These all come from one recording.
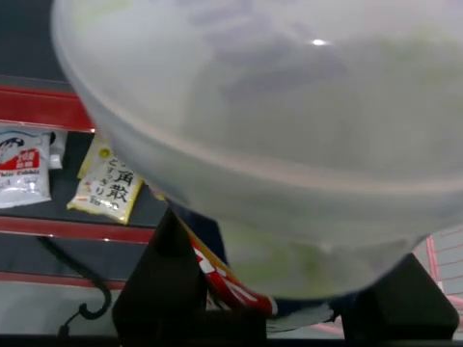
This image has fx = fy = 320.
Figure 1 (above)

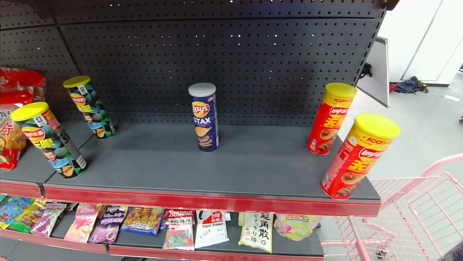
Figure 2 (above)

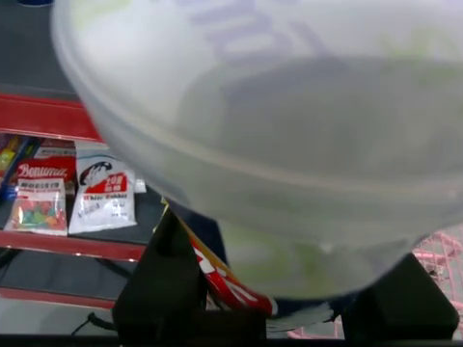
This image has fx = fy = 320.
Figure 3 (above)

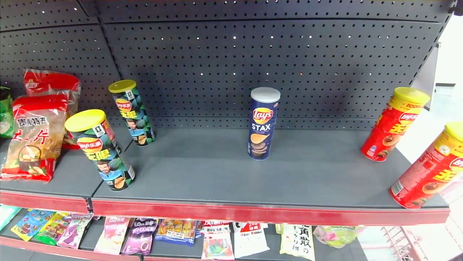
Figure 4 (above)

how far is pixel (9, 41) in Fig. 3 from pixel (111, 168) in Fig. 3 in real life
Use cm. 36.5 cm
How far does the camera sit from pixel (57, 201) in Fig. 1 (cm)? 68.0 cm
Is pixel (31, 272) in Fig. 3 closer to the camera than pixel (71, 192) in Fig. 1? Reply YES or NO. NO
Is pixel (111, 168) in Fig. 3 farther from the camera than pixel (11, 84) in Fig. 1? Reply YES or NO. YES
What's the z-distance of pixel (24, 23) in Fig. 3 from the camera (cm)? 37.0 cm
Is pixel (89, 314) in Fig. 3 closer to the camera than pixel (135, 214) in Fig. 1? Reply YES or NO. NO
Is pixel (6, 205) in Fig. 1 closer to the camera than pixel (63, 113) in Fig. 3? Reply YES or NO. NO
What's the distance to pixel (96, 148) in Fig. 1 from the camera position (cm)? 71.6 cm
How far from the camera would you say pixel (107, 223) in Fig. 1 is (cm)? 66.9 cm
